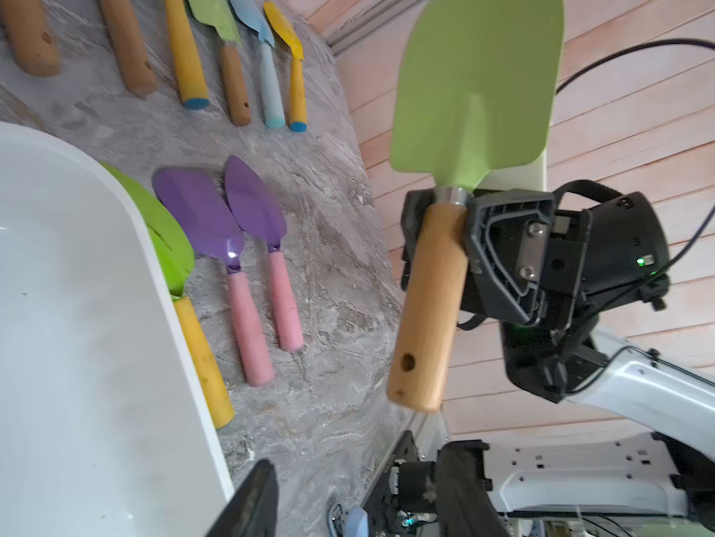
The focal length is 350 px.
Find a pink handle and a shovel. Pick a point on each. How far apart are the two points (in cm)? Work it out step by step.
Pink handle: pixel (258, 369), depth: about 32.4 cm
Shovel: pixel (185, 187), depth: about 30.8 cm
Difference in the image plane: about 16.4 cm
Depth difference = 32.4 - 30.8 = 1.6 cm
Straight-line distance = sqrt(difference in the image plane^2 + depth difference^2) = sqrt(16.4^2 + 1.6^2) = 16.5 cm
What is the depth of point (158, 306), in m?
0.199
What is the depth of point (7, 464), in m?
0.178
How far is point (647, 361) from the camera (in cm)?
31.1
